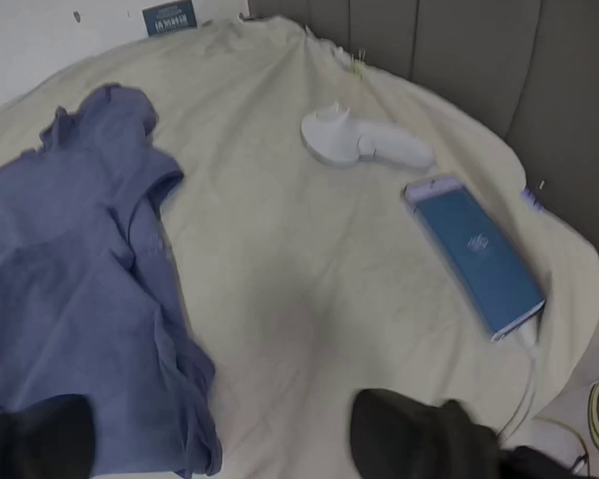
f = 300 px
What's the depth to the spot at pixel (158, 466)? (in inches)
4.7
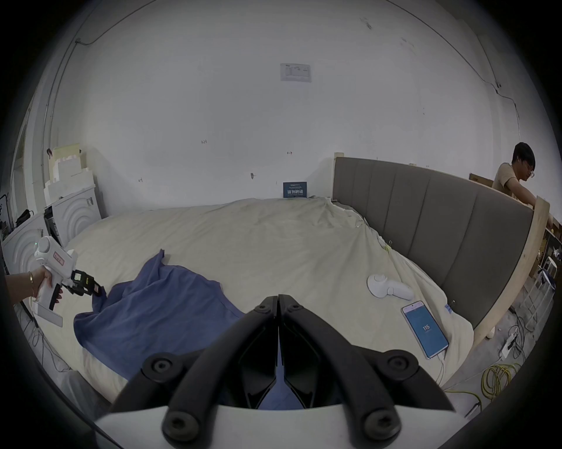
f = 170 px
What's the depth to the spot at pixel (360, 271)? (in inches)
16.6
